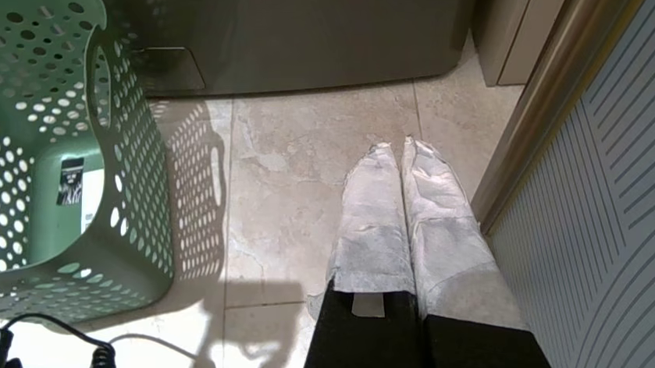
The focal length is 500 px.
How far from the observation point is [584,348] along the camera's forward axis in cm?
39.5

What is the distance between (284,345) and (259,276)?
0.113 metres

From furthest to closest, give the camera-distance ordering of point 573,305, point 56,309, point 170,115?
point 170,115 > point 56,309 > point 573,305

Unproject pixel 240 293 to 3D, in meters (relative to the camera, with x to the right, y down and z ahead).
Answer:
(-0.131, 0.166, 0.775)

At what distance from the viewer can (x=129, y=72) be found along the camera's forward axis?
0.689 metres

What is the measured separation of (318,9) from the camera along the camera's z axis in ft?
2.442

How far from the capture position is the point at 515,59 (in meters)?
0.835

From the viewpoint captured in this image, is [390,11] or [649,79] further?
[390,11]

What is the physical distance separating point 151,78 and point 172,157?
5.56 inches

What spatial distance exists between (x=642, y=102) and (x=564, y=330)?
0.226 meters

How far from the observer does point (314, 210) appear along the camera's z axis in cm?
82.7

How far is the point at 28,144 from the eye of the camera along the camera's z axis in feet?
2.785

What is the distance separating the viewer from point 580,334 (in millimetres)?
404

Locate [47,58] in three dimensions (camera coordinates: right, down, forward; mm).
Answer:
(-402, -182, 744)

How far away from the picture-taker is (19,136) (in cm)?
82.8

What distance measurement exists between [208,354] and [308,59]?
0.483 meters

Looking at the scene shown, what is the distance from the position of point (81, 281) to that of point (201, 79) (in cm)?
42.3

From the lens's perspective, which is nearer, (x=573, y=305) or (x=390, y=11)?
(x=573, y=305)

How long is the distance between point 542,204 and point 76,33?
65.1cm

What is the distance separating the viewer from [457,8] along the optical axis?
2.517 feet

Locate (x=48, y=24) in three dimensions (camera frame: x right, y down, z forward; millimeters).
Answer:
(-377, -216, 699)

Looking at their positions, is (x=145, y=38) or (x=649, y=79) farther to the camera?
(x=145, y=38)

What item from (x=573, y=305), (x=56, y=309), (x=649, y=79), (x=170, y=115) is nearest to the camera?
(x=649, y=79)
